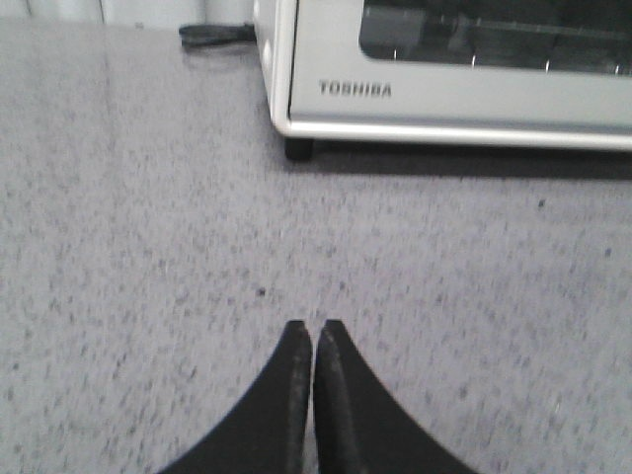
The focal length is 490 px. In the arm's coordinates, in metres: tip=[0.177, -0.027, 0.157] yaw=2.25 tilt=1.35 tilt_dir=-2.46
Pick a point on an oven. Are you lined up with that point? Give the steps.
Oven: pixel (444, 89)
Spot straight below the gripper: (310, 470)
Offset right in the image ≈ 0.071 m
Offset up in the image ≈ 0.185 m
Image right, in the arm's axes = (cos(yaw), sin(yaw)) = (cos(2.25), sin(2.25)) = (-0.628, 0.778)
Image up, in the arm's axes = (-sin(yaw), cos(yaw)) = (-0.778, -0.628)
Move = offset right × image right + offset up × image up = 0.071 × (-0.628, 0.778) + 0.185 × (-0.778, -0.628) = (-0.189, -0.061) m
New position = tip + move = (0.177, -0.027) + (-0.189, -0.061) = (-0.012, -0.088) m
Distance to move = √((-0.189)² + (-0.061)²) = 0.199 m
Lined up (within 0.02 m)? 0.199 ≥ 0.02, so no
